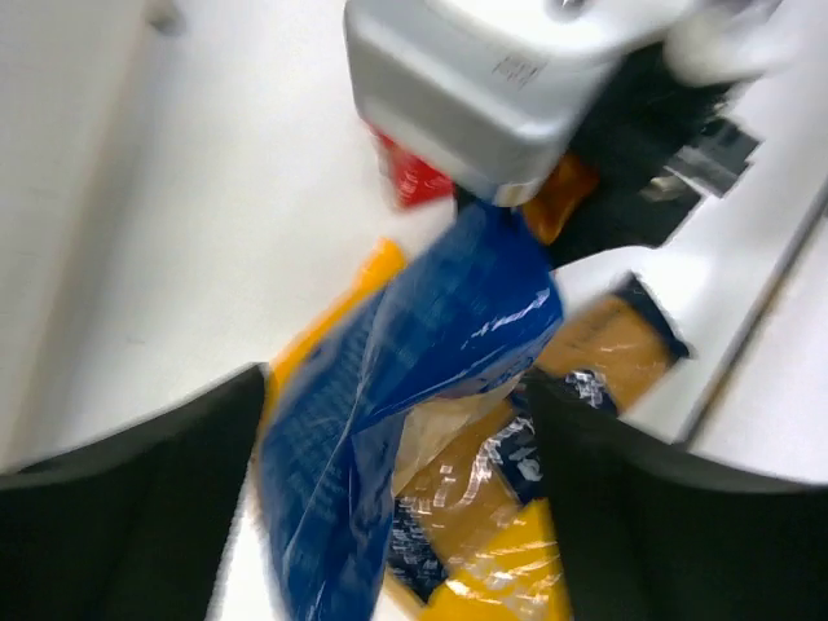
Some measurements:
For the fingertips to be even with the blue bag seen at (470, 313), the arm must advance 2 cm.
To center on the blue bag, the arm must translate right.
